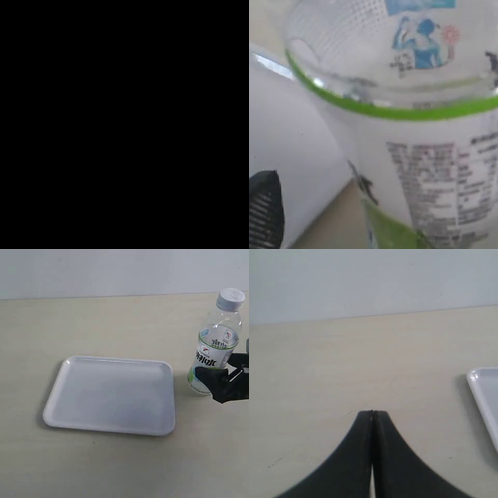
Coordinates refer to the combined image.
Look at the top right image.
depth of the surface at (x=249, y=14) 340 mm
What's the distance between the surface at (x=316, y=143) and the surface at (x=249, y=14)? 153 mm
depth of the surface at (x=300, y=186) 238 mm
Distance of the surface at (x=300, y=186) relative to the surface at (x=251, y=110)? 77 mm
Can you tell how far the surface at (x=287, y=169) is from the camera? 247 mm
